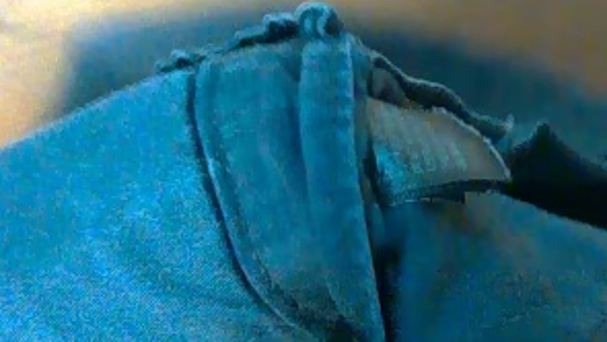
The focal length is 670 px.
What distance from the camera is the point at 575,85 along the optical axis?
0.38 metres

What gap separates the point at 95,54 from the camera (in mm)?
566

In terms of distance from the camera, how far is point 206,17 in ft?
1.70

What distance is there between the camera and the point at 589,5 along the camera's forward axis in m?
0.38

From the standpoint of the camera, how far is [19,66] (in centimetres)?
60.7

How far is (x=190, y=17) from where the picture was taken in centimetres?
52.6

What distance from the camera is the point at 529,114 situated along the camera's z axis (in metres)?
0.39

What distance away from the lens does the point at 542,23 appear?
39.1cm

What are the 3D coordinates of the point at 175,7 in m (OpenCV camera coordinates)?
(-0.099, -0.130, 0.536)

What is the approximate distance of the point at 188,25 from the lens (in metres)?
0.53
